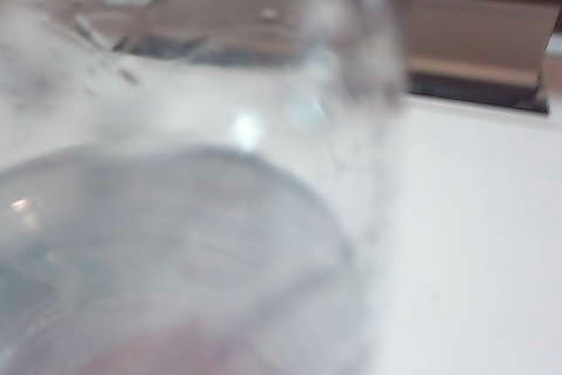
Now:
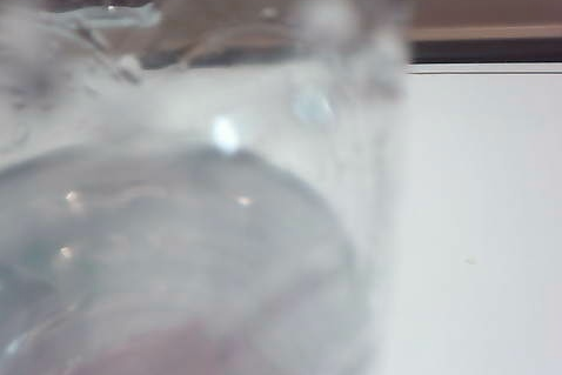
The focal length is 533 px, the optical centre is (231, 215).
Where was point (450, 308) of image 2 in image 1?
[416, 342]
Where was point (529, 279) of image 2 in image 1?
[485, 321]
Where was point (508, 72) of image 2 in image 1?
[480, 115]
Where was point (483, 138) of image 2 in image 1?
[453, 179]
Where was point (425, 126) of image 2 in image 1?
[402, 160]
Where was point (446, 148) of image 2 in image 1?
[419, 185]
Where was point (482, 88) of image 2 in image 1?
[455, 129]
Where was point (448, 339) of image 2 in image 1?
[412, 370]
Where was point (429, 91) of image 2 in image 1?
[408, 124]
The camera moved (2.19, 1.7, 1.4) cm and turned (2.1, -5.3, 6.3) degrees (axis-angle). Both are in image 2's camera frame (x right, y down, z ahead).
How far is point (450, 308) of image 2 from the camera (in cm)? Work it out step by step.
In image 1: (416, 342)
Lens distortion: small
Without the rotation = (416, 342) rotated by (-2.1, 5.3, -6.3) degrees = (490, 343)
Disparity in x = 490 - 450 = 40 px
Pixels from centre = 490 - 231 = 259 px
Depth = (focal length * move right - pixels from centre * move ahead) / disparity = (533 * 2.19 - 259 * 1.4) / 40 = (1167.27 - 362.6) / 40 = 804.67 / 40 = 20.1 cm
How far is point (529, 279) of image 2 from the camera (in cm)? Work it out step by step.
In image 1: (485, 321)
Lens distortion: small
Without the rotation = (485, 321) rotated by (-2.1, 5.3, -6.3) degrees = (563, 314)
Disparity in y = 314 - 279 = 35 px
Pixels from centre = 314 - 215 = 99 px
Depth = (focal length * move down - pixels from centre * move ahead) / disparity = (533 * 1.7 - 99 * 1.4) / 35 = (906.1 - 138.6) / 35 = 767.5 / 35 = 21.9 cm
